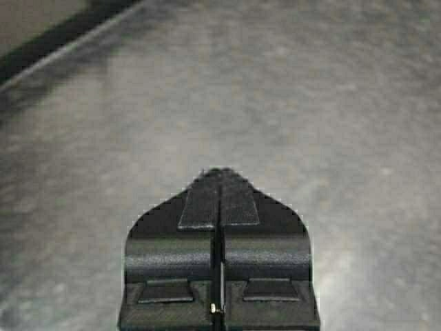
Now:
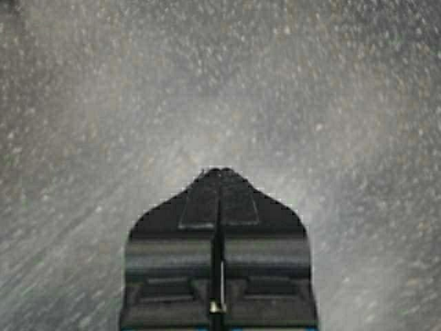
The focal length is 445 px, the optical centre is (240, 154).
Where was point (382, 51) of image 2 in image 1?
out of view
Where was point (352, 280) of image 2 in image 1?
out of view
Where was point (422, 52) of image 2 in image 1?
out of view
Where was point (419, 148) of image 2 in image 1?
out of view
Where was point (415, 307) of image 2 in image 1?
out of view
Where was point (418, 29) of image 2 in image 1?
out of view
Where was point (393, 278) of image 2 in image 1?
out of view
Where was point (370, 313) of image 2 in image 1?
out of view
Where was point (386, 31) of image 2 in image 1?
out of view
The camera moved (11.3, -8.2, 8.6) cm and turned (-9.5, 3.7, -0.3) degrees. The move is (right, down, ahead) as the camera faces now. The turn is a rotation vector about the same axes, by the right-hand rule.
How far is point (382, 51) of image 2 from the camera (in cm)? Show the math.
Same point in image 1: out of view, so can't triangulate
Estimated depth ≈ 83.0 cm
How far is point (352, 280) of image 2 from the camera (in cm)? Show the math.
Same point in image 1: out of view, so can't triangulate
Estimated depth ≈ 74.9 cm
